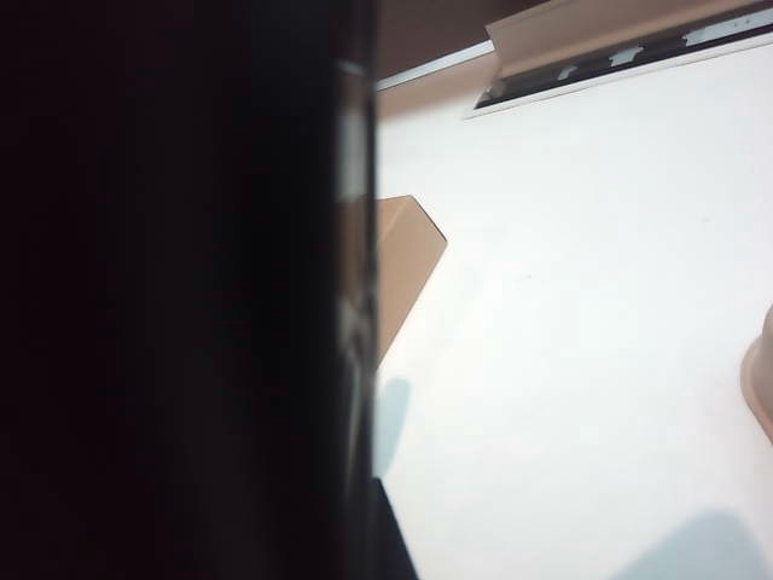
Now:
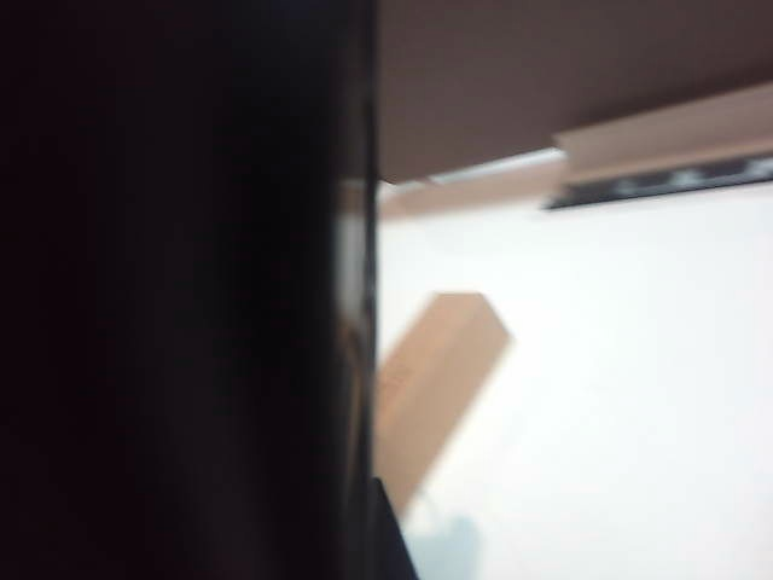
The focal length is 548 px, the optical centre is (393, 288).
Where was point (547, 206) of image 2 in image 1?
[480, 103]
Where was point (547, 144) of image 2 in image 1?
[482, 37]
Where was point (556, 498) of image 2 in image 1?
[493, 386]
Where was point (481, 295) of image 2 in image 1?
[413, 198]
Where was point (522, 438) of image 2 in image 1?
[460, 334]
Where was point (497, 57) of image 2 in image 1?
out of view
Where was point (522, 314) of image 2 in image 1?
[457, 215]
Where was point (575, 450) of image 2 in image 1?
[510, 339]
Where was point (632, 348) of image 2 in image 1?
[563, 235]
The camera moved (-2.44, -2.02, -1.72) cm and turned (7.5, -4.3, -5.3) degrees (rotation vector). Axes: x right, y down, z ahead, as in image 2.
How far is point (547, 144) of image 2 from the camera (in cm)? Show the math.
In image 1: (482, 37)
Lens distortion: small
Without the rotation = (482, 37) rotated by (-7.5, 4.3, 5.3) degrees = (538, 127)
Disparity in y = 127 - 144 = -17 px
Pixels from centre = 127 - 288 = -161 px
Depth = (focal length * move down - pixels from centre * move ahead) / disparity = (548 * (-2.02) - (-161) * (-1.72)) / (-17) = (-1106.96 - 276.92) / (-17) = -1383.88 / (-17) = 81.4 cm
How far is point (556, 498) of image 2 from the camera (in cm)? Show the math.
In image 1: (493, 386)
Lens distortion: small
Without the rotation = (493, 386) rotated by (-7.5, 4.3, 5.3) degrees = (527, 476)
Disparity in x = 527 - 556 = -29 px
Pixels from centre = 527 - 393 = 134 px
Depth = (focal length * move right - pixels from centre * move ahead) / disparity = (548 * (-2.44) - 134 * (-1.72)) / (-29) = (-1337.12 - (-230.48)) / (-29) = -1106.64 / (-29) = 38.2 cm
